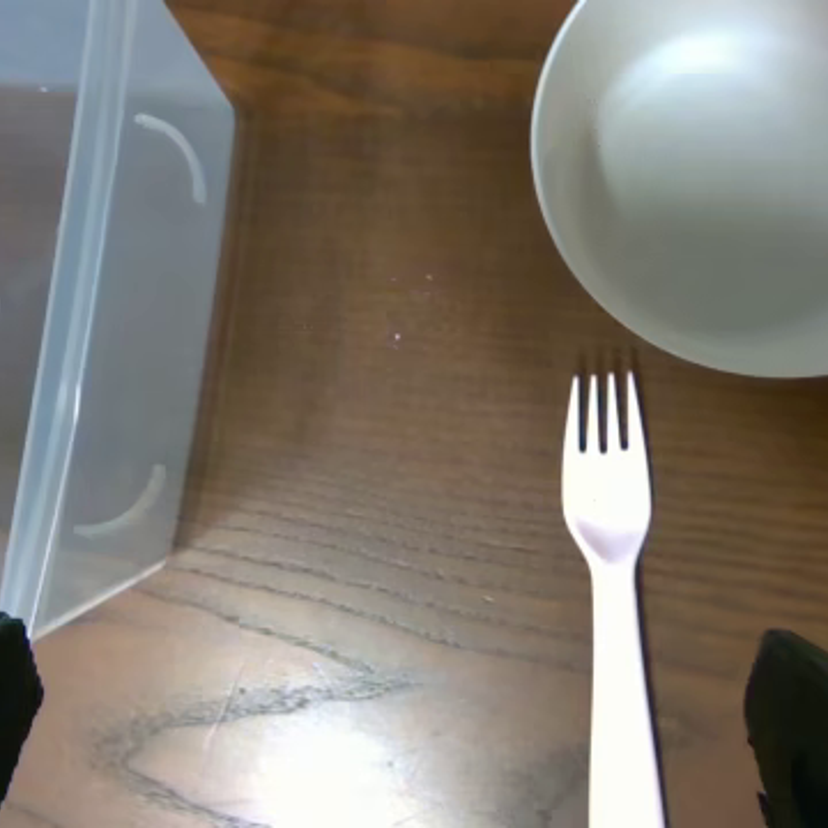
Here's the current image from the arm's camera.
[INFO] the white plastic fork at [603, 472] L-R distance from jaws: 67 mm right
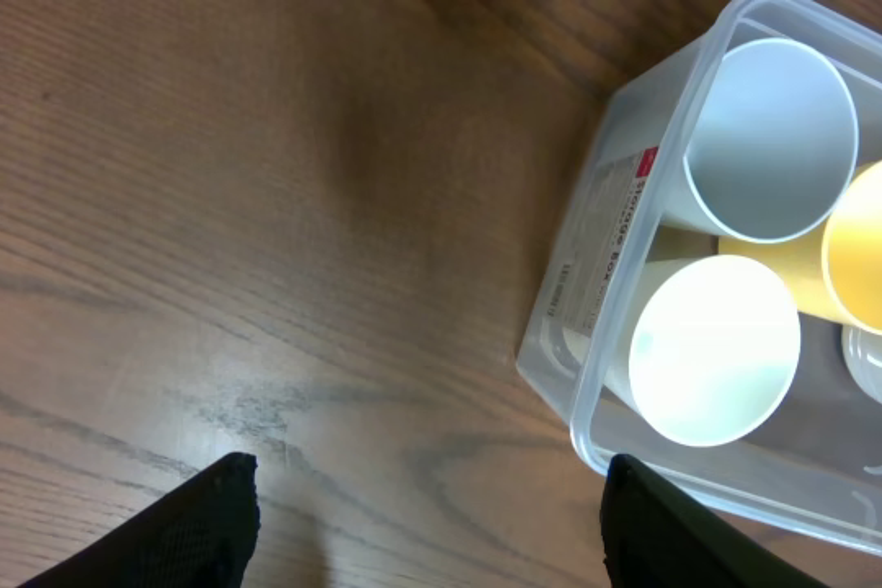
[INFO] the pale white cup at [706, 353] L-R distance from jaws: 115 mm right
